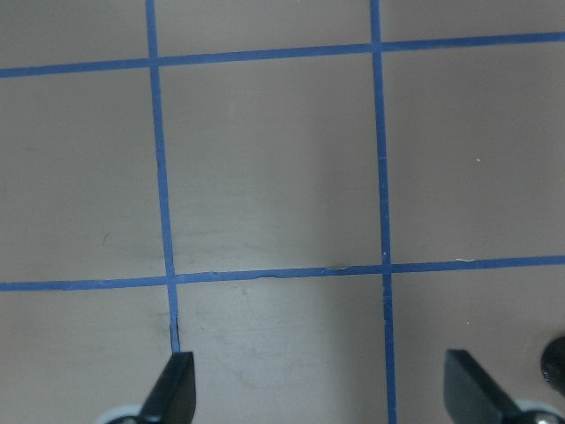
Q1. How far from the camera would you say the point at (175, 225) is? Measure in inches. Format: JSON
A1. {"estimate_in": 17.9}

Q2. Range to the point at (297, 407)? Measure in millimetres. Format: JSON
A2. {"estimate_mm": 465}

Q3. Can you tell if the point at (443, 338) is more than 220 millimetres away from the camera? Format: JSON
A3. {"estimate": true}

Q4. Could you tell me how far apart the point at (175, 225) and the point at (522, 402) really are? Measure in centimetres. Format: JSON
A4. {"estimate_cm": 43.6}

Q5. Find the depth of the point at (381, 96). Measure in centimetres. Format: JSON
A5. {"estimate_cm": 43.7}

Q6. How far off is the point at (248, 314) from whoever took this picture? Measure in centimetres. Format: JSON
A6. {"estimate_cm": 45.9}

